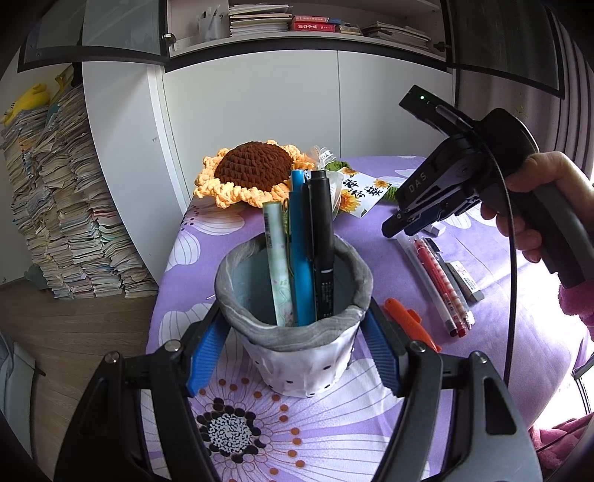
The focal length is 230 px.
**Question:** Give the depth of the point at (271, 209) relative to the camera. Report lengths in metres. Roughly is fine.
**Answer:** 0.11 metres

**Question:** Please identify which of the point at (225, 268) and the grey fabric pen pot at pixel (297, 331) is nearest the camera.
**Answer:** The grey fabric pen pot at pixel (297, 331)

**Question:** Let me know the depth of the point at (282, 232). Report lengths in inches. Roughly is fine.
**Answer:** 4 inches

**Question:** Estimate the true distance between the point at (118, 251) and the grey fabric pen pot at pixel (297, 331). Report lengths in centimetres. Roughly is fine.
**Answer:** 100 centimetres

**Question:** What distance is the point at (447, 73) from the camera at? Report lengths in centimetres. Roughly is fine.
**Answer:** 56 centimetres

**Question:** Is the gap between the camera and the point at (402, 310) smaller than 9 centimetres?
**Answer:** No

